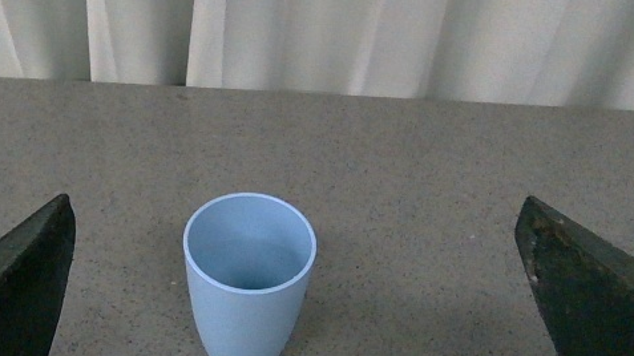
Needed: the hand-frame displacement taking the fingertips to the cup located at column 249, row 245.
It needs 0.00 m to the left, 0.20 m down and 0.19 m forward.
